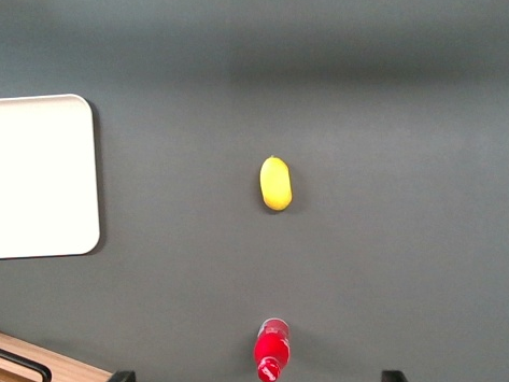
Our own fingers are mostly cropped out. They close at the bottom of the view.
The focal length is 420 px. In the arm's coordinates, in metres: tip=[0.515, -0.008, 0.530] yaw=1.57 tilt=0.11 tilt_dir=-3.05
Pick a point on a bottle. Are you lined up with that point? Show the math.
Bottle: at (271, 348)
Where the gripper would land: (280, 262)
Gap right in the image: about -0.011 m
Gap up in the image: about -0.103 m
Image right, in the arm's axes = (cos(yaw), sin(yaw)) = (cos(1.57), sin(1.57)) = (0.001, 1.000)
Image up, in the arm's axes = (-sin(yaw), cos(yaw)) = (-1.000, 0.001)
Move = gap right * image right + gap up * image up = -0.011 * (0.001, 1.000) + (-0.103) * (-1.000, 0.001) = (0.103, -0.011) m
Goal = tip + move = (0.515, -0.008) + (0.103, -0.011) = (0.618, -0.019) m
Distance to move = sqrt(0.103^2 + (-0.011)^2) = 0.104 m
Lined up (within 0.02 m)? 0.104 >= 0.02, so no
